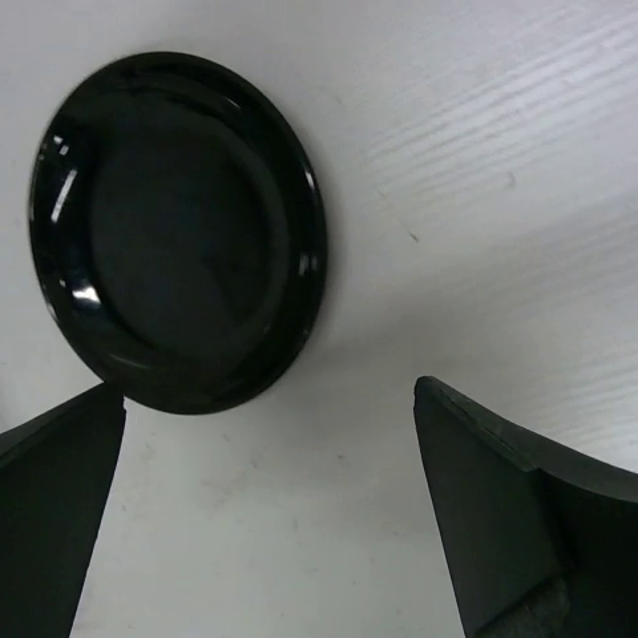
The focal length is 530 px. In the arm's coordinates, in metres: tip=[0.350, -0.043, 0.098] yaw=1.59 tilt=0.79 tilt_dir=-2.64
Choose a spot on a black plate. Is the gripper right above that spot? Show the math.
Black plate: pixel (180, 222)
Going straight down, the gripper lands at: (348, 339)
Offset right in the image ≈ -0.069 m
Offset up in the image ≈ 0.047 m
Image right, in the arm's axes = (cos(yaw), sin(yaw)) = (cos(1.59), sin(1.59)) = (-0.019, 1.000)
Image up, in the arm's axes = (-sin(yaw), cos(yaw)) = (-1.000, -0.019)
Move = offset right × image right + offset up × image up = -0.069 × (-0.019, 1.000) + 0.047 × (-1.000, -0.019) = (-0.046, -0.070) m
Goal = tip + move = (0.350, -0.043) + (-0.046, -0.070) = (0.304, -0.113) m
Length of the move = √((-0.046)² + (-0.070)²) = 0.084 m
Lined up (within 0.02 m)? 0.084 ≥ 0.02, so no
